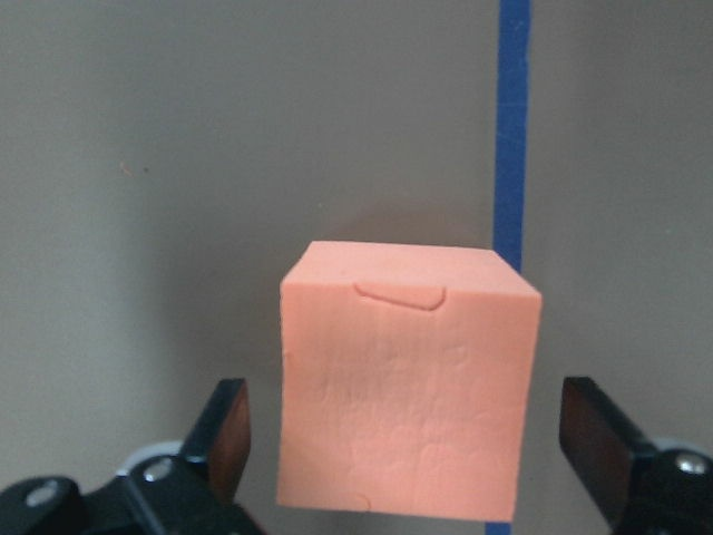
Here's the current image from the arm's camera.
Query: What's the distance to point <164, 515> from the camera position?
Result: It's about 8.5 cm away.
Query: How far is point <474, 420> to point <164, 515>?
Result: Close to 7.1 cm.
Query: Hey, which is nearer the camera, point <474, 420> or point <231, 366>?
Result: Point <474, 420> is nearer the lens.
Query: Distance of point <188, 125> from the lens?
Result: 16.9 cm from the camera.
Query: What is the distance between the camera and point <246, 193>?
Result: Around 17.3 cm.
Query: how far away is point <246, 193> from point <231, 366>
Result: I'd say 6.3 cm.
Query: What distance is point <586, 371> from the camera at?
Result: I'd say 18.4 cm.
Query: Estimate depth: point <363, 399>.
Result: 12.4 cm from the camera.
